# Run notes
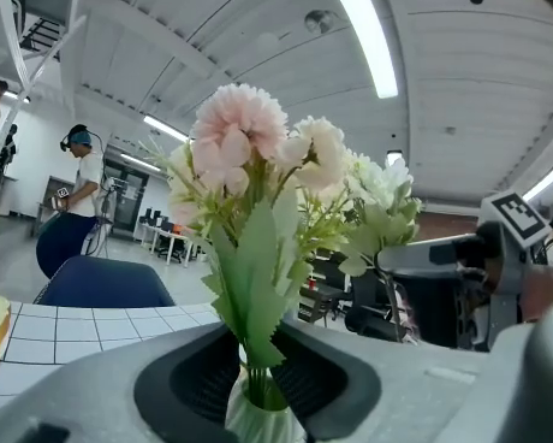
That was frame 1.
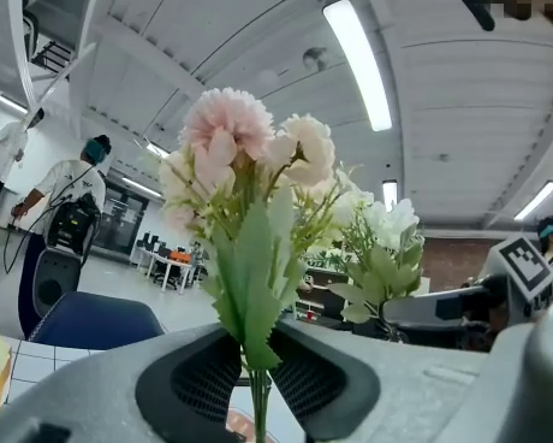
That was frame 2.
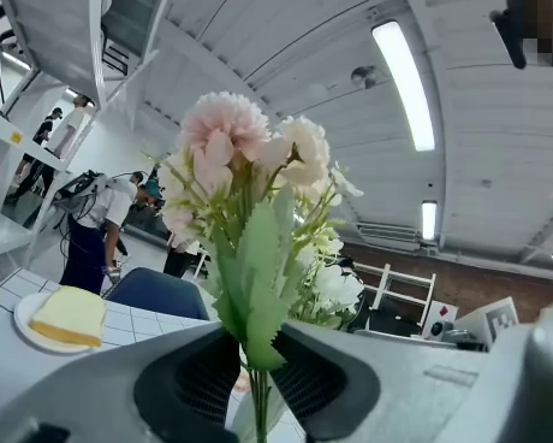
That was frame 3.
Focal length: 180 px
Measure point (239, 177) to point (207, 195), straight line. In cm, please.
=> 2 cm
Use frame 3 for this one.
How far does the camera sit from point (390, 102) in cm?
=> 156 cm
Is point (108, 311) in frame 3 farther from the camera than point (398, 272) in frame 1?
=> Yep
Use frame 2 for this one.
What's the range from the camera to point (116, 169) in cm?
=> 354 cm
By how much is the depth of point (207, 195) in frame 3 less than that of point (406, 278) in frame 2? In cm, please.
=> 7 cm
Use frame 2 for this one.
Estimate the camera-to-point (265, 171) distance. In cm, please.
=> 9 cm
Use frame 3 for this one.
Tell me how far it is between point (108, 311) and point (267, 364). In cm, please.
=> 41 cm
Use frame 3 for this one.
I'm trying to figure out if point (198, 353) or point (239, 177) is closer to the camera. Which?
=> Point (198, 353)
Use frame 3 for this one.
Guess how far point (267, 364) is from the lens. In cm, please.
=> 8 cm
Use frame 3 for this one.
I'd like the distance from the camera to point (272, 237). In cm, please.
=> 8 cm
